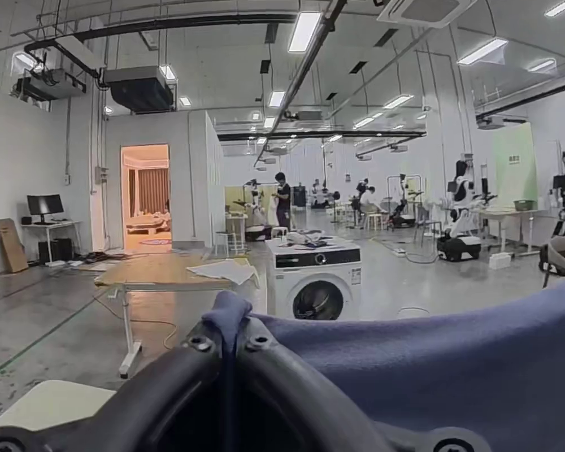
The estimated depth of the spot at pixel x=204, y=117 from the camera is 661cm.
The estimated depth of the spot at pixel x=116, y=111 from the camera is 633cm.
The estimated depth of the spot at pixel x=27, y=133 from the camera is 438cm.
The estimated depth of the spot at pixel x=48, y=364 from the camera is 181cm.
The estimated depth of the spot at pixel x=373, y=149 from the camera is 868cm.
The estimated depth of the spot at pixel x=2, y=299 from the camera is 281cm.
